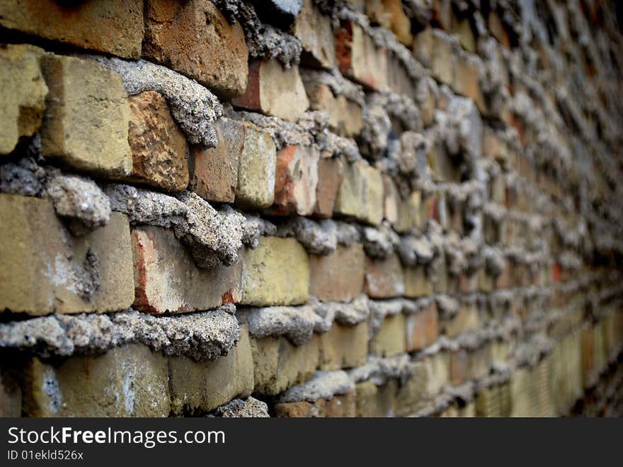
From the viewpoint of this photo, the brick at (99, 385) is 118.9 cm away.
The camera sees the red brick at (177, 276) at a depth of 131.4 cm.
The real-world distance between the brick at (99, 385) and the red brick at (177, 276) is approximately 17.8 cm.
